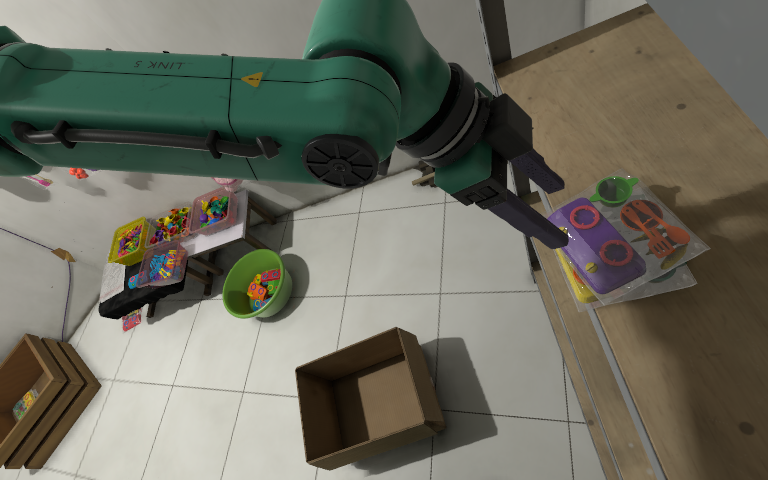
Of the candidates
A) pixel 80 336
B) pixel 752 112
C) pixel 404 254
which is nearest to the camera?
pixel 752 112

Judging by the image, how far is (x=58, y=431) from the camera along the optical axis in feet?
6.034

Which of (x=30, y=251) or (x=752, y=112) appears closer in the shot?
(x=752, y=112)

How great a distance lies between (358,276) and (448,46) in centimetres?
92.1

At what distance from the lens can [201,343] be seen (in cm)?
181.3

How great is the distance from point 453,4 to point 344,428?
1428mm

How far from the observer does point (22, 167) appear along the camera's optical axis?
0.241m

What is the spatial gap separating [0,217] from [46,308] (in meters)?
0.544

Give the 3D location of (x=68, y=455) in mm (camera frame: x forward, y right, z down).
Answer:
(1810, -1438, 983)

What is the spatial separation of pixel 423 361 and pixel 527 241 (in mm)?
491

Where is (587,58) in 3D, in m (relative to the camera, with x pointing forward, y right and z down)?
(0.588, 0.301, -0.269)

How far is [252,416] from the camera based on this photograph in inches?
60.74

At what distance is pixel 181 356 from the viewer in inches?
71.78

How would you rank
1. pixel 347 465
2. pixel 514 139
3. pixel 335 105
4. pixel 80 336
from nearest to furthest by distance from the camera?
1. pixel 335 105
2. pixel 514 139
3. pixel 347 465
4. pixel 80 336

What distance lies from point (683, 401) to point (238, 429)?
1559mm

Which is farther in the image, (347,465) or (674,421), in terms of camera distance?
(347,465)

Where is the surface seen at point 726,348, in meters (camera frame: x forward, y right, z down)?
(0.371, 0.320, 0.101)

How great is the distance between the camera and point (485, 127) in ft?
0.908

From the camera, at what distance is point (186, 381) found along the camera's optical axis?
1.745 m

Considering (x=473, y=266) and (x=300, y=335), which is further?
(x=300, y=335)

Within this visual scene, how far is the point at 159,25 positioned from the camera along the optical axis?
3.816 feet

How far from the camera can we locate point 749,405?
13.67 inches

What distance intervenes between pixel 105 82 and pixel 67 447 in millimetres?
2337
